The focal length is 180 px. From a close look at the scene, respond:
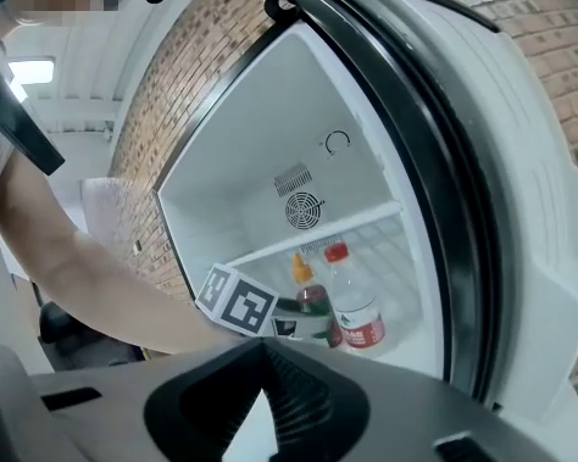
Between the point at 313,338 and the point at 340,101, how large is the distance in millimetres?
384

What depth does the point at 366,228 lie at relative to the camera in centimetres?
34.2

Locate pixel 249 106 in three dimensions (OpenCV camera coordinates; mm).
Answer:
(-49, -168, 219)

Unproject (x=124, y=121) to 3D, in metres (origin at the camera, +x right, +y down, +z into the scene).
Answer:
(-1.321, -0.955, 1.061)

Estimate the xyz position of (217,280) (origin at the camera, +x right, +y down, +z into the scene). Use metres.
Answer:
(-0.092, 0.065, 0.222)

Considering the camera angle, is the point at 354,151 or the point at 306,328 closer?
the point at 306,328

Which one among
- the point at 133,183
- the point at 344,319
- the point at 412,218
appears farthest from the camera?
the point at 133,183

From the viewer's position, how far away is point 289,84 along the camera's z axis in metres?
0.204

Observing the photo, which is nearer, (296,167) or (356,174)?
(356,174)

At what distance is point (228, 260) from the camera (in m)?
0.409

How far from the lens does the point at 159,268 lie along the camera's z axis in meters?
1.171

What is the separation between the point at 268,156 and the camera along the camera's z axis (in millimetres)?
376

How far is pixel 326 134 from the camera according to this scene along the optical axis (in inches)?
13.25

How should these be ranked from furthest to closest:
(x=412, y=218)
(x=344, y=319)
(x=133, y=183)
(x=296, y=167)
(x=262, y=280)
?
1. (x=133, y=183)
2. (x=262, y=280)
3. (x=296, y=167)
4. (x=344, y=319)
5. (x=412, y=218)

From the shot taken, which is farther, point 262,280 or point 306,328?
point 262,280

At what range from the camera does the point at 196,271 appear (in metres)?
0.340

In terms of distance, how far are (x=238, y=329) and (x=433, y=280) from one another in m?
0.206

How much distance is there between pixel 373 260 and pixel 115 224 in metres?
2.534

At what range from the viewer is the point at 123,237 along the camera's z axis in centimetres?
150.9

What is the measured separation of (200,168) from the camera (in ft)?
1.027

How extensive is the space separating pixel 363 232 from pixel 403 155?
0.798 feet

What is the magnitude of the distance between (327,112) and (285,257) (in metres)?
0.322

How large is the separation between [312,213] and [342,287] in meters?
0.178
